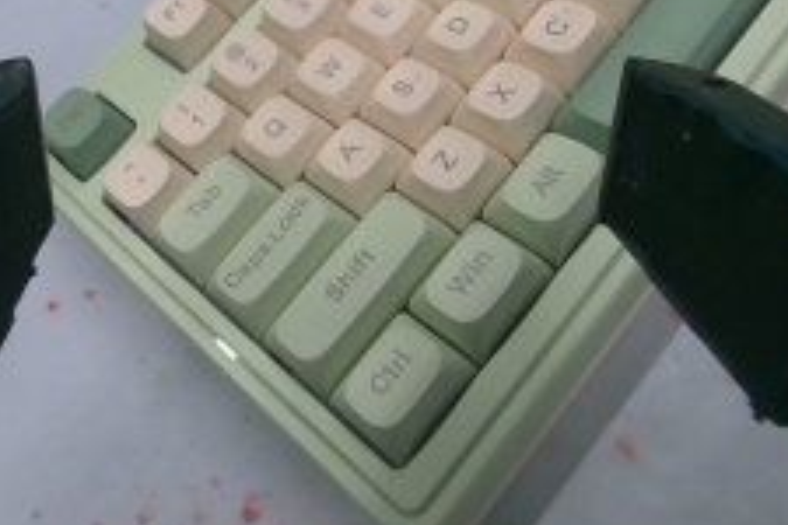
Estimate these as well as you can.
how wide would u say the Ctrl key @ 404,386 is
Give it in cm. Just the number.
2.1
